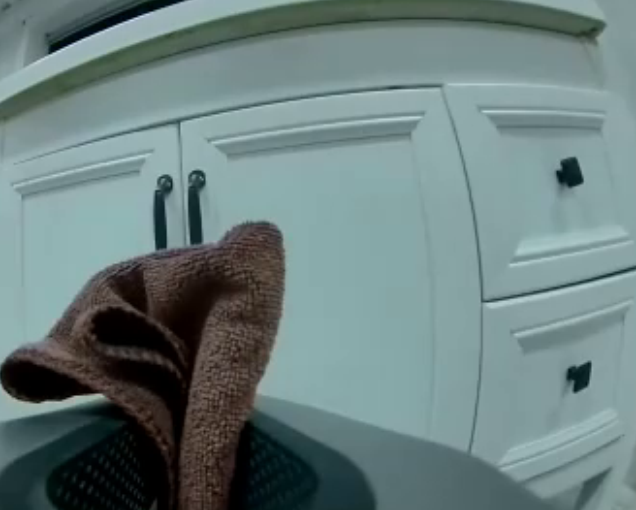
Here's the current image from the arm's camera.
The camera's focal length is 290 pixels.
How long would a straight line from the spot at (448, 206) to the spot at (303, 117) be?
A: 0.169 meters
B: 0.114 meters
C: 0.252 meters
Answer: A: 0.169 meters
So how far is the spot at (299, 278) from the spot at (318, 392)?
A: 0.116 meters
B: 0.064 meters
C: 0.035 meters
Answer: A: 0.116 meters
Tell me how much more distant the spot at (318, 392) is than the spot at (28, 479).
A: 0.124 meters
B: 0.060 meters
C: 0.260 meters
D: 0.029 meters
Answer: C: 0.260 meters
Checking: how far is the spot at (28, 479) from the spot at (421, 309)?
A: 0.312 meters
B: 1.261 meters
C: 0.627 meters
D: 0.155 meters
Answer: A: 0.312 meters
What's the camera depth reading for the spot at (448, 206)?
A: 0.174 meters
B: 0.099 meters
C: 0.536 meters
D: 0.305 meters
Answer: D: 0.305 meters
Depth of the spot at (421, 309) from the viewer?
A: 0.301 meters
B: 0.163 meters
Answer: A: 0.301 meters
